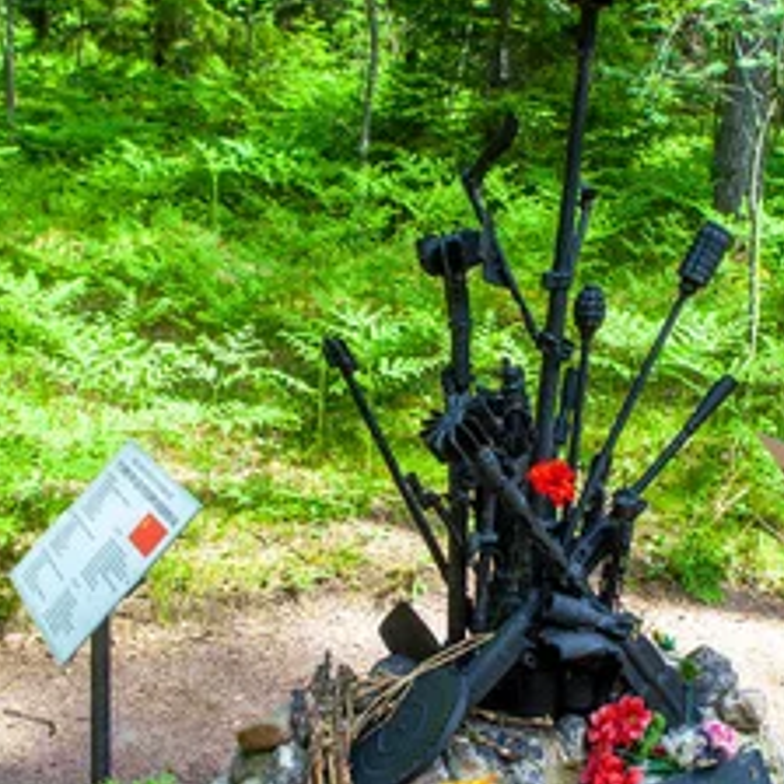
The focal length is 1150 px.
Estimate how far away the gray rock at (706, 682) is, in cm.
340.8
